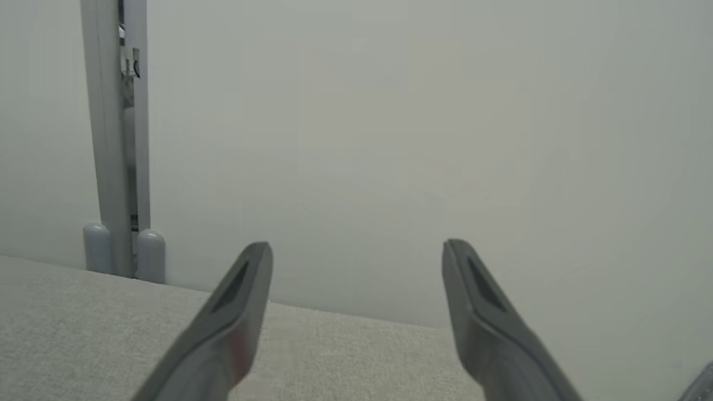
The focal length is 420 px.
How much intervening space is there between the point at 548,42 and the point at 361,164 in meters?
0.26

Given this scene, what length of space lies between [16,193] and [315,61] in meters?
0.47

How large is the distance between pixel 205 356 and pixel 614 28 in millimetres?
556

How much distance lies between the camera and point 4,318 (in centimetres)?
28.7

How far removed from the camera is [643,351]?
66.6cm

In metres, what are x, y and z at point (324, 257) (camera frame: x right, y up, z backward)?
(-0.049, -0.085, -0.629)

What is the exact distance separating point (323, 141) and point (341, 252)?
17.0 cm

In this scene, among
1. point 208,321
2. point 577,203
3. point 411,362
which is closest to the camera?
point 208,321

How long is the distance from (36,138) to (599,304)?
0.83 metres

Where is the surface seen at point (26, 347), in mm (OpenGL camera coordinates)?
(-219, -97, -268)

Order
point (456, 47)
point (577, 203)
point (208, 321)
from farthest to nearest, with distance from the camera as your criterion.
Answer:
point (577, 203), point (456, 47), point (208, 321)

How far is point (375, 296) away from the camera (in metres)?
0.65

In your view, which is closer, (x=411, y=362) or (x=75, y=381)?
(x=75, y=381)

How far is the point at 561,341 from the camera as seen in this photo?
26.26 inches

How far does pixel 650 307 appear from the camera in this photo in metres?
0.63

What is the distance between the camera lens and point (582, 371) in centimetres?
69.1

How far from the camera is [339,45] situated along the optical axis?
19.77 inches

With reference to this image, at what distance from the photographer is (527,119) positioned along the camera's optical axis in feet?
1.72

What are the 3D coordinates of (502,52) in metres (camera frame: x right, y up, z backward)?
(0.167, 0.170, -0.494)

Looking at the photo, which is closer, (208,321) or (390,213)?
(208,321)

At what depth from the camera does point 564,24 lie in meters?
0.48

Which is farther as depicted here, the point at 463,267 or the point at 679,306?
the point at 679,306

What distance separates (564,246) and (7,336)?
619 millimetres
